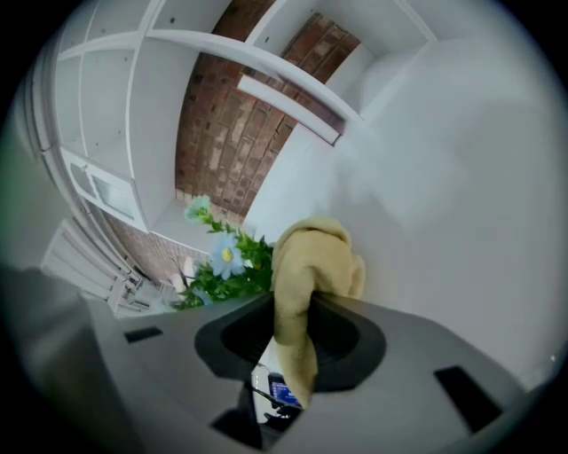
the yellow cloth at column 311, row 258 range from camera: 9.4 centimeters
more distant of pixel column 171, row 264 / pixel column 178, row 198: pixel column 171, row 264
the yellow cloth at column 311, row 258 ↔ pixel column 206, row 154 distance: 69.6 centimeters
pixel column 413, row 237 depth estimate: 10.6 centimeters
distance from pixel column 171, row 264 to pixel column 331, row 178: 217.5 centimeters
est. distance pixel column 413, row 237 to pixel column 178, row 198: 104.4 centimeters
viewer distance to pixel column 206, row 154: 53.3 centimeters
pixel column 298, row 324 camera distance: 9.0 centimeters
